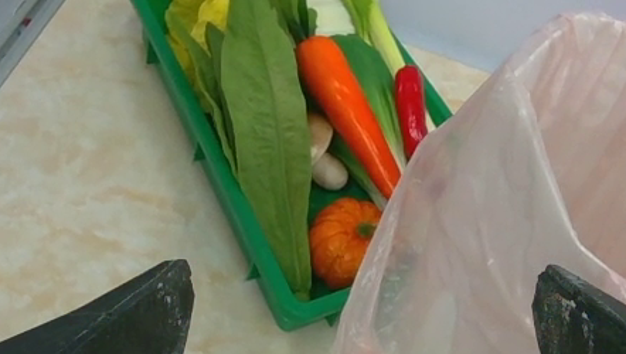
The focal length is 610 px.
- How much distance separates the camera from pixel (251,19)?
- 19.0 inches
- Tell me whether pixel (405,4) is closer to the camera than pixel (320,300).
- no
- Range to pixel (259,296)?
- 19.2 inches
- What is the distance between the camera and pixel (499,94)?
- 10.3 inches
